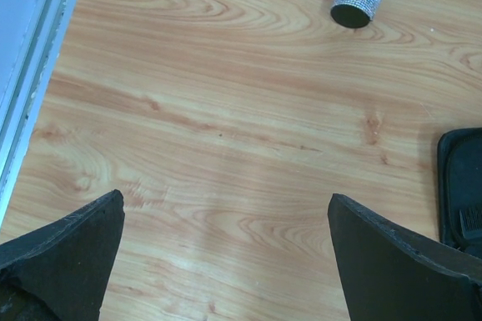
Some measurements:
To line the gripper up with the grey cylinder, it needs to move 119 mm to the right.
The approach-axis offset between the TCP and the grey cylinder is 231 mm.
